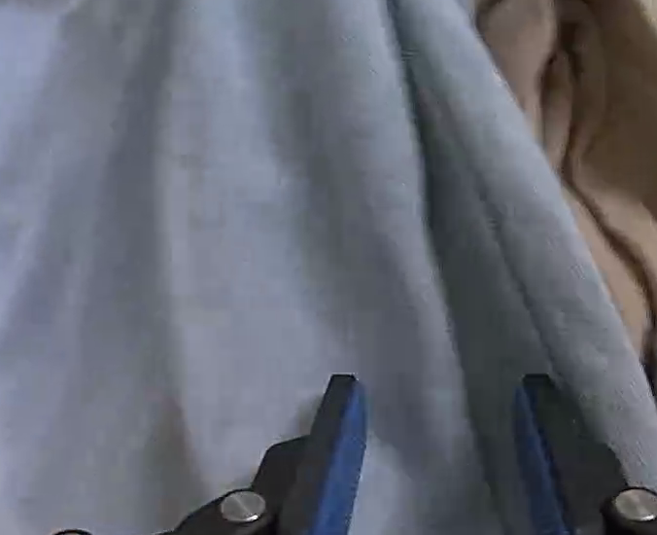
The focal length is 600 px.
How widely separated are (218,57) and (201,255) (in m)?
0.050

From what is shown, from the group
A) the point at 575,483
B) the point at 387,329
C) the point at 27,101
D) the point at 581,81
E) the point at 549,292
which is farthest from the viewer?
the point at 27,101

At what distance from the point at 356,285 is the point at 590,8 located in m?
0.093

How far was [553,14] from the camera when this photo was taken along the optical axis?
0.443 feet

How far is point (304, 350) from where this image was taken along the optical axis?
4.97 inches

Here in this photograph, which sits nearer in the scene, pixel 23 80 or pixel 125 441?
pixel 125 441

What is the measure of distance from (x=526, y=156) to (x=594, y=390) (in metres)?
0.045

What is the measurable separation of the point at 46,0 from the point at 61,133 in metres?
0.077

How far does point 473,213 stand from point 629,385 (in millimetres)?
44

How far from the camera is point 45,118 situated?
0.203 metres

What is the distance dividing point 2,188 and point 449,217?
0.173 meters

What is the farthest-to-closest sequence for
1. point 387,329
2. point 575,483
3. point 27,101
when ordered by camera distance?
point 27,101 > point 387,329 > point 575,483

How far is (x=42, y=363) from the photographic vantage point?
0.576ft

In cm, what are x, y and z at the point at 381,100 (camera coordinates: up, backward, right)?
(3.5, -12.2, 1.1)

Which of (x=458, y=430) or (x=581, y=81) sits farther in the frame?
(x=581, y=81)

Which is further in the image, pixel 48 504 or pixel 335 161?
pixel 48 504

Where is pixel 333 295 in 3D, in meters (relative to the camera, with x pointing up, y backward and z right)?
(-0.006, -0.127, 0.001)

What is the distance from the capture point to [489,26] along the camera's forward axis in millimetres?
139

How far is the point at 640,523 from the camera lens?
0.216 feet

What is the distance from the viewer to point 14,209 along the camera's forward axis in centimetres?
19.8

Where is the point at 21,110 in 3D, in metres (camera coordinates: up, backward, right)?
(0.059, -0.210, -0.124)

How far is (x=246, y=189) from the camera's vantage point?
136 mm

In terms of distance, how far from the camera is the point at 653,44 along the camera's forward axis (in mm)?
128
